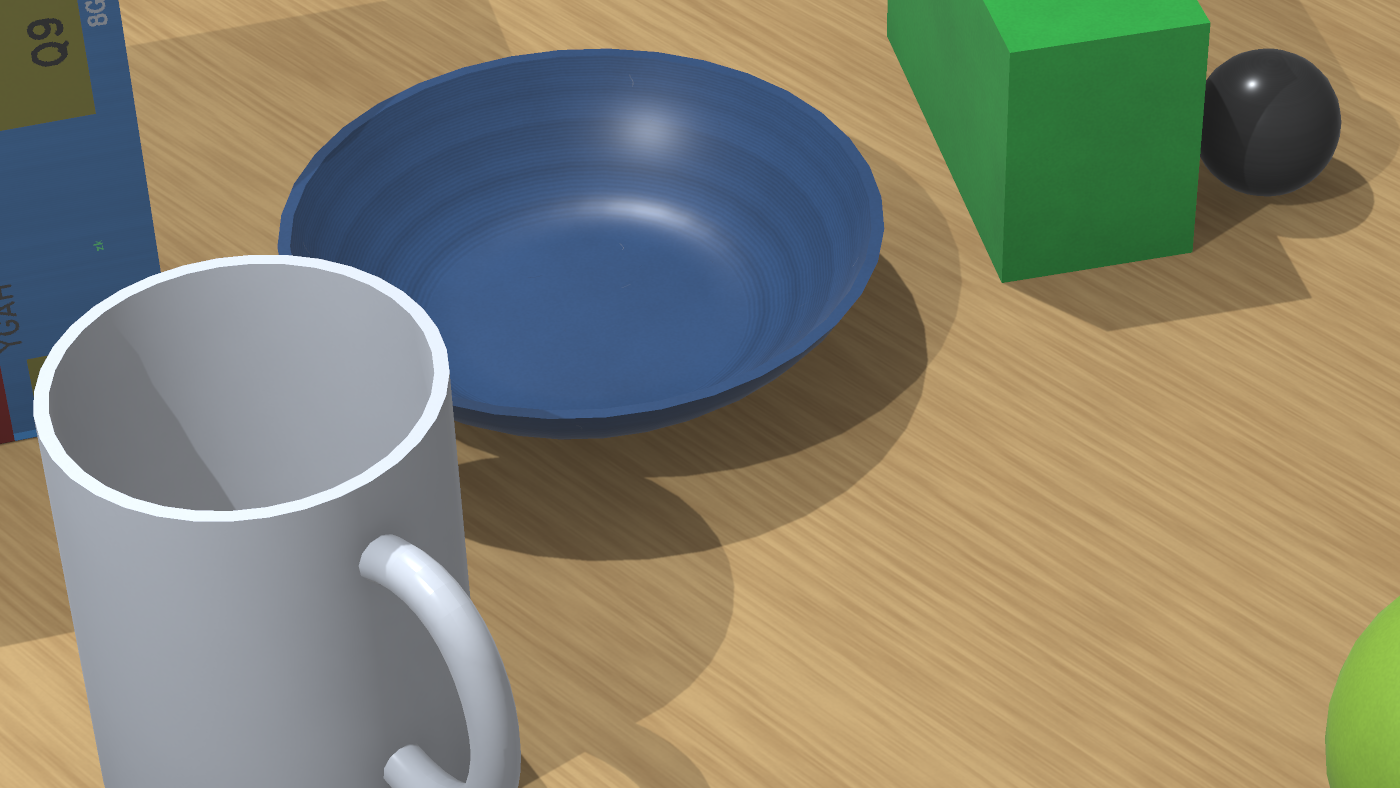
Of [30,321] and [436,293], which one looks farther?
[436,293]

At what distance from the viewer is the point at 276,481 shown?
775 millimetres

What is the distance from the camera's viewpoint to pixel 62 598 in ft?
2.66

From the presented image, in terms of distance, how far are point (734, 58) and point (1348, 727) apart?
326 mm

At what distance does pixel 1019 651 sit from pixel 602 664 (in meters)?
0.09

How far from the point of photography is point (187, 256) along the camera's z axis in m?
0.91

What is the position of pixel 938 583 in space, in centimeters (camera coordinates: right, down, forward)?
(5.3, 4.2, 80.8)

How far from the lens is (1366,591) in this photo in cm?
80.3

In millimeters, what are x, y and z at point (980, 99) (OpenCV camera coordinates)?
(68, -72, 881)

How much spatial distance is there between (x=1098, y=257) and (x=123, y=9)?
28.5 centimetres

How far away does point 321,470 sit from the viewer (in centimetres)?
77.2

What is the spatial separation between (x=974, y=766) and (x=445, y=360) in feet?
0.48

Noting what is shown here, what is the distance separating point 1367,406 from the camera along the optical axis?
33.49 inches

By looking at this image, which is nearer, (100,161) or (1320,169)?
(100,161)

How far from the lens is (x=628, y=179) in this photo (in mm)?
911

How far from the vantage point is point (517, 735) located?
69.4cm

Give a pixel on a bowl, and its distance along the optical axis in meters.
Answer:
(599, 232), 0.903 meters

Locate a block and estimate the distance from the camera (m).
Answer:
(1063, 122), 0.862 m

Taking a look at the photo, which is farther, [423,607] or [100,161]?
[100,161]
